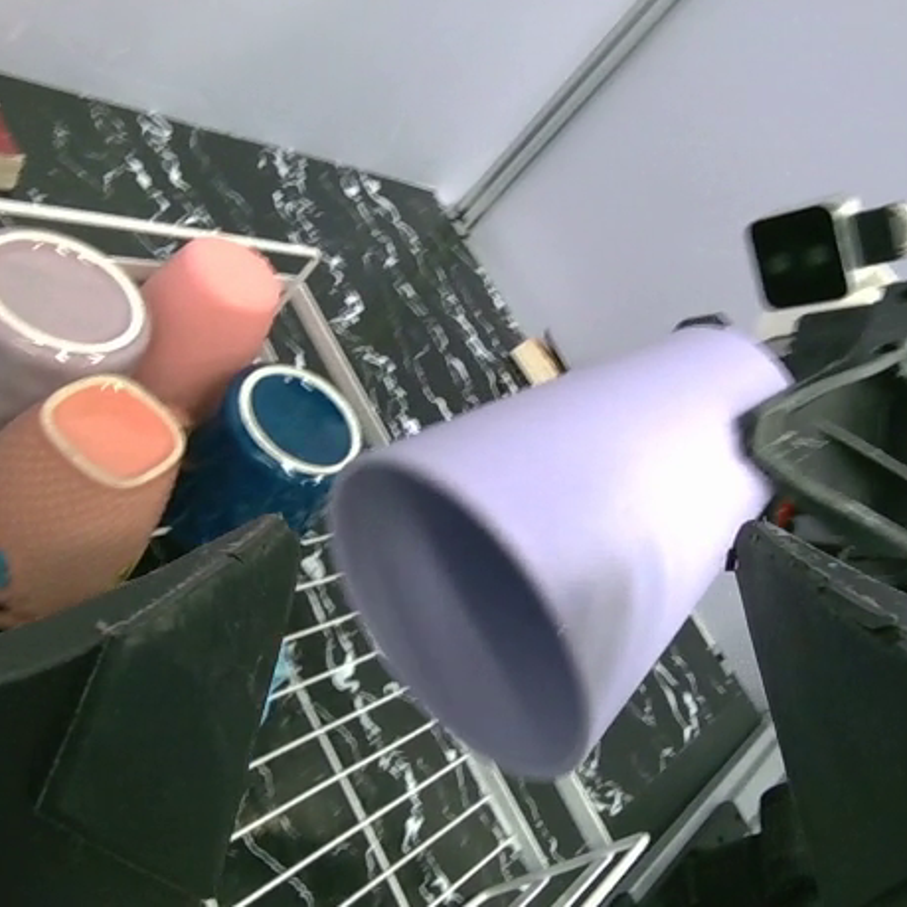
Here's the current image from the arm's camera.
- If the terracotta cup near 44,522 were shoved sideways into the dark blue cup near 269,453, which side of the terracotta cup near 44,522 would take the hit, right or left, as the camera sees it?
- right
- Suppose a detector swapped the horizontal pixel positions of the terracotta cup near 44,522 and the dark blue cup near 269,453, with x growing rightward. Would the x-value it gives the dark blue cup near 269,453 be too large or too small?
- too small
